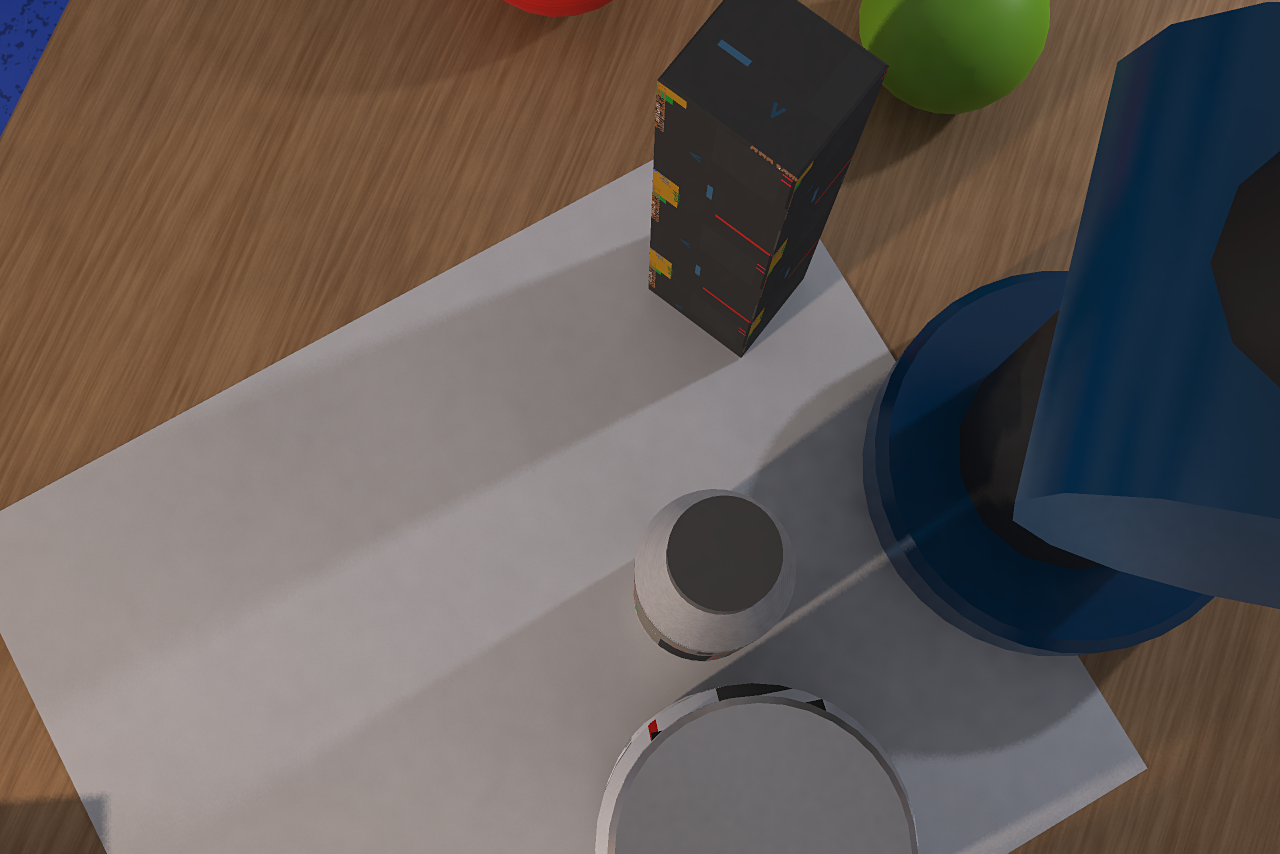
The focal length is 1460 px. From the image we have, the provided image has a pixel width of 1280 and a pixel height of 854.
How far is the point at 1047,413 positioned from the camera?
0.322 metres

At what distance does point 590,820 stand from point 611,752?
0.024 m

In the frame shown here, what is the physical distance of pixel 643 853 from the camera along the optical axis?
1.255ft

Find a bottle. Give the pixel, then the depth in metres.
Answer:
[712, 574], 0.375 metres

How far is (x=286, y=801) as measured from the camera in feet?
1.647

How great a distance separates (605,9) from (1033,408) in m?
0.253

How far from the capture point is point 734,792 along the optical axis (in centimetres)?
38.5

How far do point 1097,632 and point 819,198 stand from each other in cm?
17.8

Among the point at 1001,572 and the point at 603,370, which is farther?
the point at 603,370

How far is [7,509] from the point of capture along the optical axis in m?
0.521

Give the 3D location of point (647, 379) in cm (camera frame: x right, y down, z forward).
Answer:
(0.3, -1.7, 53.1)

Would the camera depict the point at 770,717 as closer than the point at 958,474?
Yes

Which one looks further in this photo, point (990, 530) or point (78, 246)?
point (78, 246)

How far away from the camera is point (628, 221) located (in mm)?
543

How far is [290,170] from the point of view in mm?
546

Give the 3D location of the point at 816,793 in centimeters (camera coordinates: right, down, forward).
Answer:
(4.7, 9.7, 38.6)

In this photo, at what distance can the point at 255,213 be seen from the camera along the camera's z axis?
543 mm

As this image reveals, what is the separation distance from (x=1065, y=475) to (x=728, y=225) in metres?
0.145
